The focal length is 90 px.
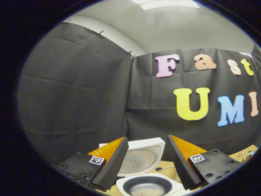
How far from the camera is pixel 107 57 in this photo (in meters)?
0.865

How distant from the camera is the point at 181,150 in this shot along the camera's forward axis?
0.079 m

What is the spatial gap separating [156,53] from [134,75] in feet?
1.529

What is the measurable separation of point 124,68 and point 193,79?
84.8 centimetres

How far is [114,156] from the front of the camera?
0.280ft

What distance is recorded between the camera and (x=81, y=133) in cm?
58.7

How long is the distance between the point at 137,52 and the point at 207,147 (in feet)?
9.751

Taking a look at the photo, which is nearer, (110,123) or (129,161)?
(129,161)

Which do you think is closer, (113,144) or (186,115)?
(113,144)

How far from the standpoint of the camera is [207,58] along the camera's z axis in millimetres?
576

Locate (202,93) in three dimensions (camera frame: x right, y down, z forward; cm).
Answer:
(63.0, -4.6, 58.0)

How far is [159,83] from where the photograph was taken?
34.43 inches

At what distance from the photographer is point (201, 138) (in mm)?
489

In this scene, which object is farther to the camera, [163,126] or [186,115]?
[163,126]

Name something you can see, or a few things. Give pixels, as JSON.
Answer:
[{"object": "white rice cooker", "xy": [146, 183]}]

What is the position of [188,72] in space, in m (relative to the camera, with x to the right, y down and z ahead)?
(0.580, -0.300, 0.704)

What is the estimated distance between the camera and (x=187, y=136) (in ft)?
1.892

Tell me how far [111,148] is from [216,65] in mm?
1097
